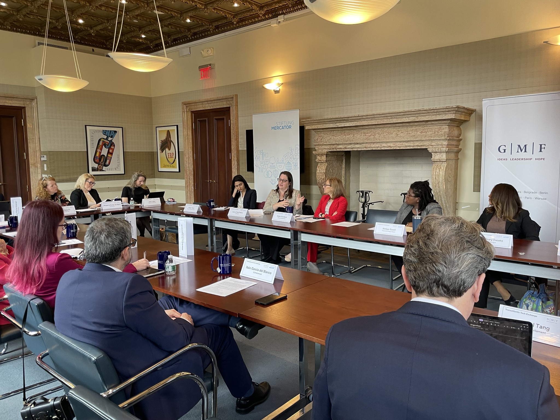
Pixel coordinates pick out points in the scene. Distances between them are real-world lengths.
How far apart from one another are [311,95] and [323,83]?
0.30 meters

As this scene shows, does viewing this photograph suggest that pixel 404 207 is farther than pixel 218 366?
Yes

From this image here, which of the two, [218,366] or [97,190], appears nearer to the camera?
[218,366]

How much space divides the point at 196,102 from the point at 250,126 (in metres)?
1.58

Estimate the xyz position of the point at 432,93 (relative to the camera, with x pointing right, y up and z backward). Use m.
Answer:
(2.05, 1.56, -5.64)

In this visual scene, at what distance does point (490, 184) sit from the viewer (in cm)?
510

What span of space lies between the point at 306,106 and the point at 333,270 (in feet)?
10.2

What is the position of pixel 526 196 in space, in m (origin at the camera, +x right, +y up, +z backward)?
(2.89, 0.16, -4.91)

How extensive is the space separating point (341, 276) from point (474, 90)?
9.56ft

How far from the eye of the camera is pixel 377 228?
3.90 metres

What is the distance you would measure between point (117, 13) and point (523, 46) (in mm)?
5944

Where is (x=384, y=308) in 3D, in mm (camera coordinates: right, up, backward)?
(487, -455, -1947)

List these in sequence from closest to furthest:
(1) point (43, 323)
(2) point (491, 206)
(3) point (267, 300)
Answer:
(1) point (43, 323), (3) point (267, 300), (2) point (491, 206)

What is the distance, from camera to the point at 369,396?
949mm

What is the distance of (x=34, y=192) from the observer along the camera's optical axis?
8102mm

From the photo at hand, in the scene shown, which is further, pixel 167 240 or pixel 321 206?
pixel 167 240

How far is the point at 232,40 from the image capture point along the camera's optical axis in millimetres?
7812

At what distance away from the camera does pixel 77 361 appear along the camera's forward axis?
60.2 inches

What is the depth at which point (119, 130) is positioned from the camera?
9109 mm

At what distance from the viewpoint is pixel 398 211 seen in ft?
15.0

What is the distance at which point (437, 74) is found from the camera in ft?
18.3

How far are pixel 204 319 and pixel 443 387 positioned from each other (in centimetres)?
159

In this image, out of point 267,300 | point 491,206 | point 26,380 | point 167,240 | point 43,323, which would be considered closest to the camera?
point 43,323
